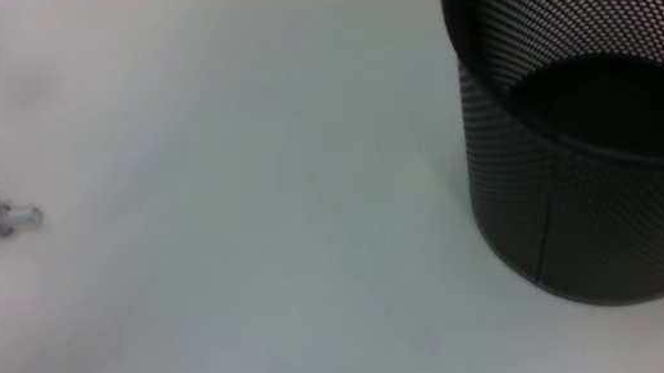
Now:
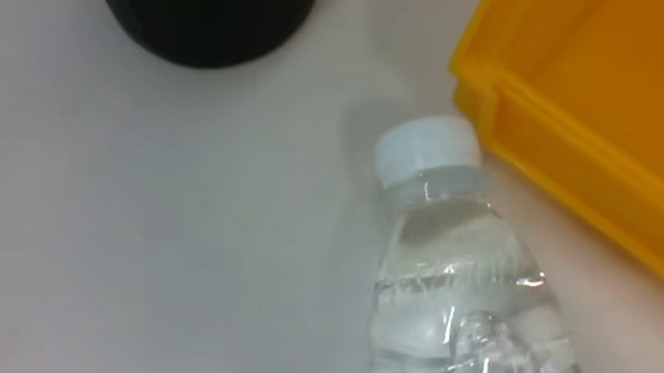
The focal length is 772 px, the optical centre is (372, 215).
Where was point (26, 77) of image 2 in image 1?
[376, 300]
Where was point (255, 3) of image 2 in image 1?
out of view
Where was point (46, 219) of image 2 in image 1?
out of view
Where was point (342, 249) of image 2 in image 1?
out of view
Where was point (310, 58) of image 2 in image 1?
out of view
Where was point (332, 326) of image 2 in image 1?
out of view
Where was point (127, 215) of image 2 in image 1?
out of view
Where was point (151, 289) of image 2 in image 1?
out of view
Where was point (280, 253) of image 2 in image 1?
out of view
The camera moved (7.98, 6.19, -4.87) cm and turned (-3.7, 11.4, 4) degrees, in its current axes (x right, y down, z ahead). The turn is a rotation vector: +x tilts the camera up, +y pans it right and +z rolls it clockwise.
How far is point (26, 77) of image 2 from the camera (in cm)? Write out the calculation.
In image 1: (376, 300)
Lens distortion: small
Corrected for the turn = (376, 300) rotated by (3.7, -11.4, -4) degrees = (225, 256)
Parallax in x = 225 - 26 = 199 px
Pixels from centre = 225 - 372 = -147 px
Depth = (focal length · move right - pixels from centre · move ahead) / parallax = (772 · 7.98 - (-147) · (-4.87)) / 199 = (6160.56 - 715.89) / 199 = 5444.67 / 199 = 27.4 cm
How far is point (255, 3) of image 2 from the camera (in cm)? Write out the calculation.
In image 1: out of view, so can't triangulate
Depth ≈ 25.3 cm
